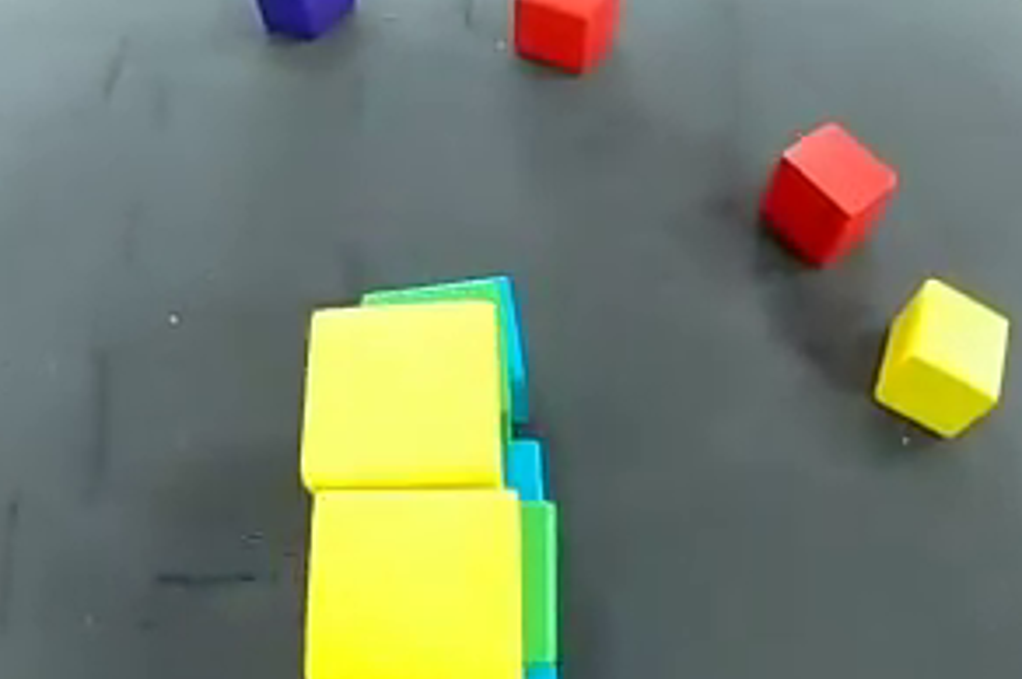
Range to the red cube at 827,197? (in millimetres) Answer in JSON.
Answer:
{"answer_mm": 204}
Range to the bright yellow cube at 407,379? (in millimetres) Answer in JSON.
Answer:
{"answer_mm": 116}
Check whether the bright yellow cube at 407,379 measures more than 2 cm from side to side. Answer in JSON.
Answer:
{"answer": true}
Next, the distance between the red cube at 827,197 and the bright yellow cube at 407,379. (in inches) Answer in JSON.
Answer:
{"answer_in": 6.3}
